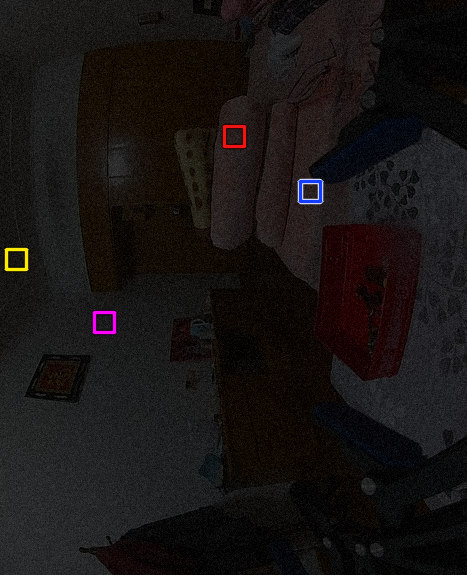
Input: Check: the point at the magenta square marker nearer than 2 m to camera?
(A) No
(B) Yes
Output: (A)
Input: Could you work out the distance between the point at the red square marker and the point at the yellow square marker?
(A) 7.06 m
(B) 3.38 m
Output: (B)
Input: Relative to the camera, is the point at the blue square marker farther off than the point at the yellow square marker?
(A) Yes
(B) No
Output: (B)
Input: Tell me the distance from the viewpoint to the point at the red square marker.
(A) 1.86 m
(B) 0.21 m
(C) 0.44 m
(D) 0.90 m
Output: (D)
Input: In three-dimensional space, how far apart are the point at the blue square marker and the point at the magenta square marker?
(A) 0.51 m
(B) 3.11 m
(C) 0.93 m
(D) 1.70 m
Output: (B)
